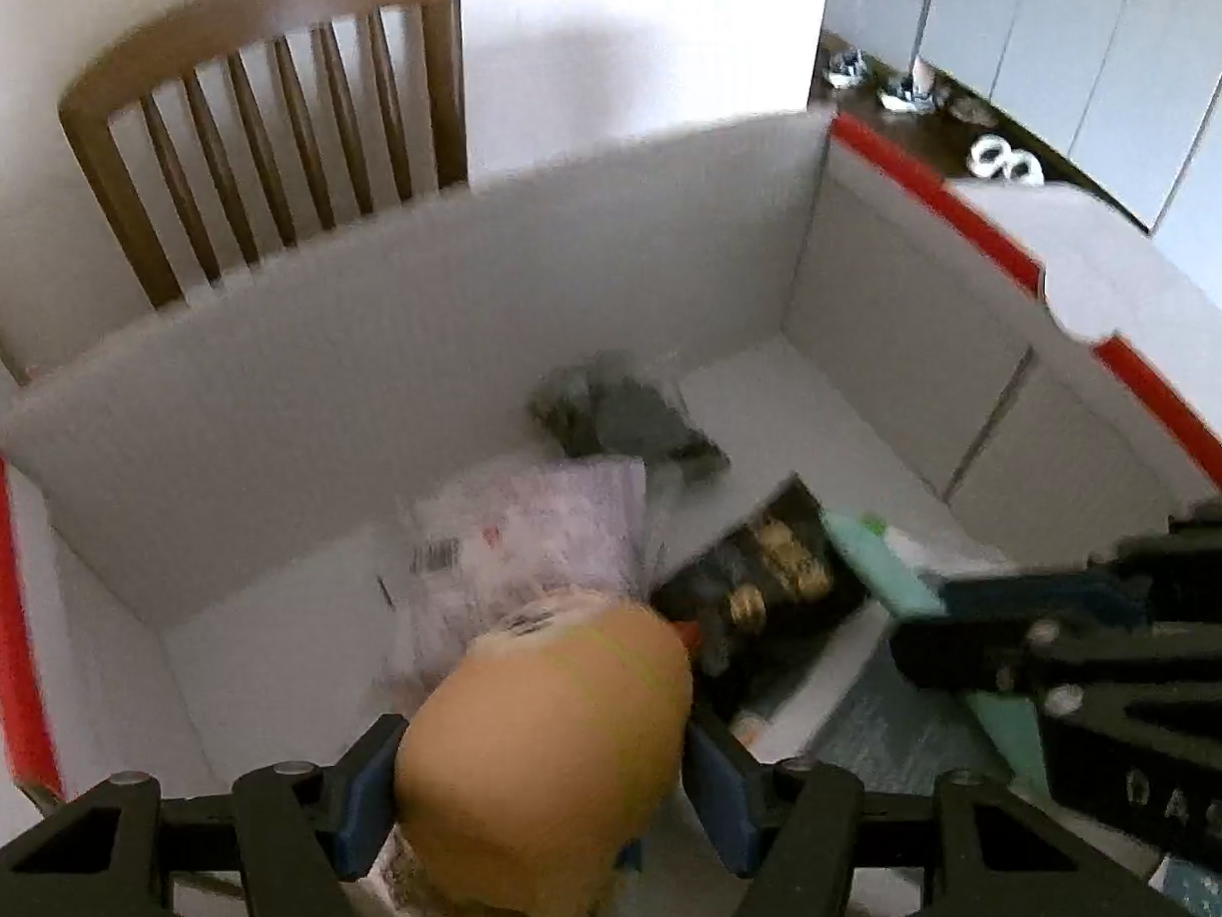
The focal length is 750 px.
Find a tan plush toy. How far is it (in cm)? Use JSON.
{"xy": [540, 759], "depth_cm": 11.6}
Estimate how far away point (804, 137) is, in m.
0.213
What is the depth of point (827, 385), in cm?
28.5
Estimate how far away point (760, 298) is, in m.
0.272
